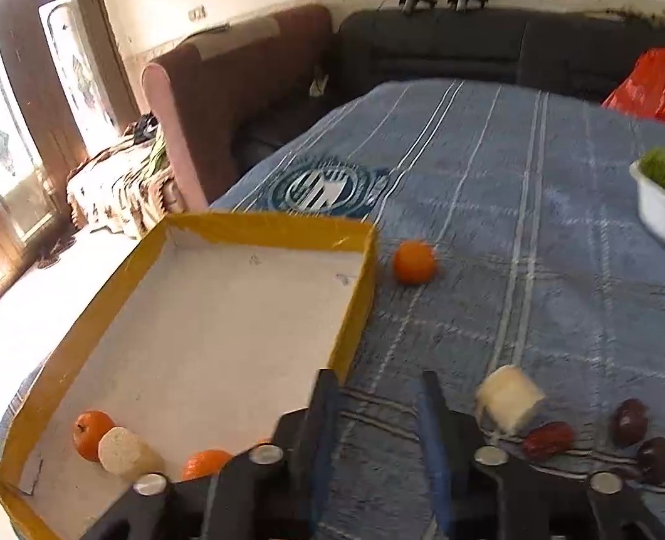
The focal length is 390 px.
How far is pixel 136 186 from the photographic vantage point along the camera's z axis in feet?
5.425

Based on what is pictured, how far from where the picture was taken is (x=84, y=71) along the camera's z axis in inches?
91.56

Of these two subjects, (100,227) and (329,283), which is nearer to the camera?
(329,283)

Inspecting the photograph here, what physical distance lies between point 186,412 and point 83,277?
216.3 cm

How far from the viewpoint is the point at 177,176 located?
1.458 m

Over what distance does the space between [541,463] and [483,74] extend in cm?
143.7

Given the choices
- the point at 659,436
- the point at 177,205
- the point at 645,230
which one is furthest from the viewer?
the point at 177,205

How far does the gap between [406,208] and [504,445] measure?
251 millimetres

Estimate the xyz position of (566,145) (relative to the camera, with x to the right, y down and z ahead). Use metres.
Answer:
(0.309, -0.173, 0.429)

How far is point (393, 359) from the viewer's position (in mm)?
257

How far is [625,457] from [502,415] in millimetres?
88

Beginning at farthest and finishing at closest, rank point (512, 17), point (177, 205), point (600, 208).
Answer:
point (177, 205) → point (512, 17) → point (600, 208)

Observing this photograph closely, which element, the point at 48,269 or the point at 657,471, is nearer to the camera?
the point at 657,471

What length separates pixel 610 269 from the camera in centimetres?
26.3

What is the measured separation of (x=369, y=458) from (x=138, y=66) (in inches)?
135.99

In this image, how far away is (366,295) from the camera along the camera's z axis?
28.3 cm

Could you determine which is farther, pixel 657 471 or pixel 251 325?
pixel 251 325

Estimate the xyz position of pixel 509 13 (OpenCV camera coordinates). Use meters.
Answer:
(0.654, -1.015, 1.137)

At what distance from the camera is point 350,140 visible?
0.528 metres

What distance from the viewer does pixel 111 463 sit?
0.631ft

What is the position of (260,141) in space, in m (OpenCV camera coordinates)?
(-0.273, -0.474, 1.354)

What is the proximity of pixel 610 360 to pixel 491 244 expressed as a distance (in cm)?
14.8

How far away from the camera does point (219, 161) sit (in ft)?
4.660
